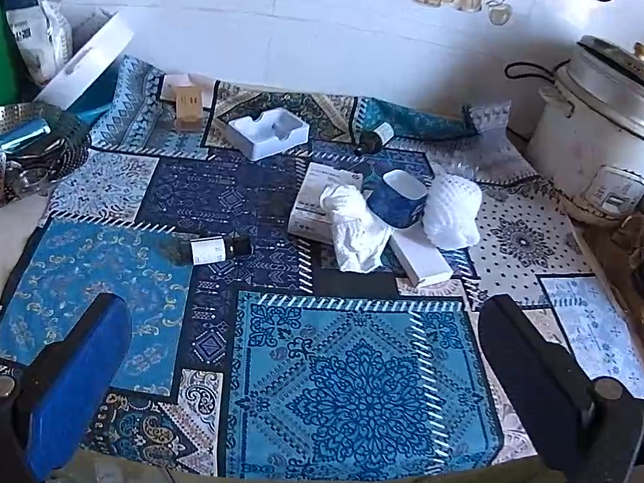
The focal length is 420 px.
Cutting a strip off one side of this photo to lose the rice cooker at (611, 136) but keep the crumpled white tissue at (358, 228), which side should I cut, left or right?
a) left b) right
b)
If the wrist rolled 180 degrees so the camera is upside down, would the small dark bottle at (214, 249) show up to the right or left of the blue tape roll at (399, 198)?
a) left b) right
b)
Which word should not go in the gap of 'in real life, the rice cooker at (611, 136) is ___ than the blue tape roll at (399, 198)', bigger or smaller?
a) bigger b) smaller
b)
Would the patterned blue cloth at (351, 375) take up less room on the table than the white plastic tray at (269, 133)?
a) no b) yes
a)
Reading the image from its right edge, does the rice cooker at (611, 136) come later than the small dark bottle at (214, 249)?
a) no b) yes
a)
